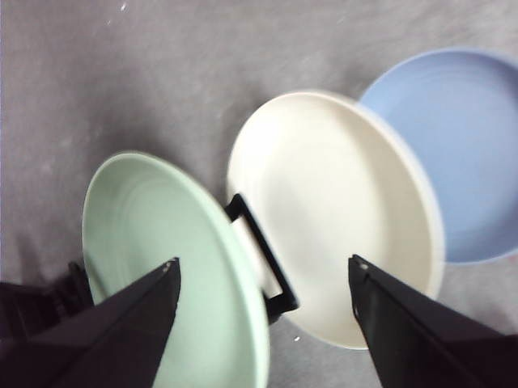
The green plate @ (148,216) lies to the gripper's left.
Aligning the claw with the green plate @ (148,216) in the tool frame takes 0.087m to the left and 0.040m down.
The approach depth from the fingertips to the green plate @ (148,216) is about 0.137m.
